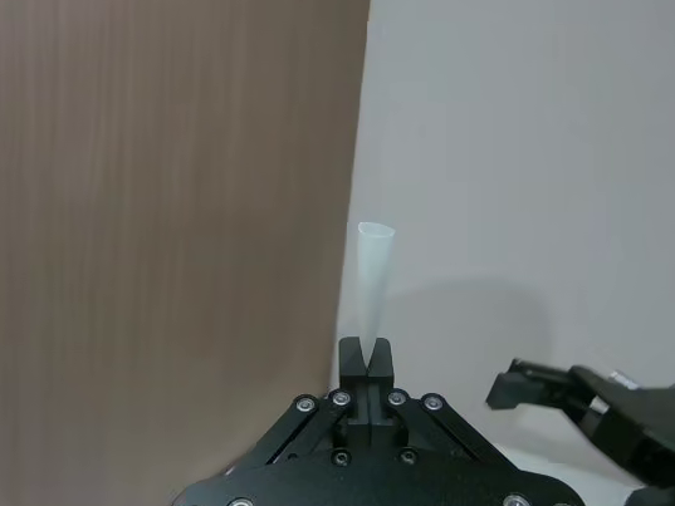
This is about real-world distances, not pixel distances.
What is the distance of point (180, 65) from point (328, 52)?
0.910 ft

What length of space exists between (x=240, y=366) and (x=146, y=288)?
0.655ft

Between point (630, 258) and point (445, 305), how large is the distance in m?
0.262

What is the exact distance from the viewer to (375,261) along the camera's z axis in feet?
0.524

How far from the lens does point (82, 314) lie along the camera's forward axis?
403 mm

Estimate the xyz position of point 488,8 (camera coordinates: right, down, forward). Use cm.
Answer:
(20.6, -33.5, 66.3)

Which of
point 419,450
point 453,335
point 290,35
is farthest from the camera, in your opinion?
point 453,335

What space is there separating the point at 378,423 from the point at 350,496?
2.9 centimetres

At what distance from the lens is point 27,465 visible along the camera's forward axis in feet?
1.258

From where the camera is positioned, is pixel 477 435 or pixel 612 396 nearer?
pixel 477 435

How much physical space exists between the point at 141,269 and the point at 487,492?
0.389 m

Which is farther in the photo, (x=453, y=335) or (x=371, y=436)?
(x=453, y=335)

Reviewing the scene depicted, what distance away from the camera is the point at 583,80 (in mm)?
624

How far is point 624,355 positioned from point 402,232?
35.3 centimetres

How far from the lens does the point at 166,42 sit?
0.427 metres

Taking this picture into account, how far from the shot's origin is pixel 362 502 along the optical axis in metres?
0.126

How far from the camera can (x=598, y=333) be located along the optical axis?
672mm

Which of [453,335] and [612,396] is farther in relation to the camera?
[453,335]

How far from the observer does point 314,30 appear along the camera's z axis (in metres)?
0.626

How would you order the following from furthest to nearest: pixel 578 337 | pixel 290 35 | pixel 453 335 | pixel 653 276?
pixel 453 335 > pixel 578 337 > pixel 653 276 > pixel 290 35

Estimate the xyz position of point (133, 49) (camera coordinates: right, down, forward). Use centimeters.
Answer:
(-16.5, -16.5, 39.9)

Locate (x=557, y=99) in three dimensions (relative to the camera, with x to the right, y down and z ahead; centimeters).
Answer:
(29.1, -20.3, 64.3)

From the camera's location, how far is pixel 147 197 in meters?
0.440
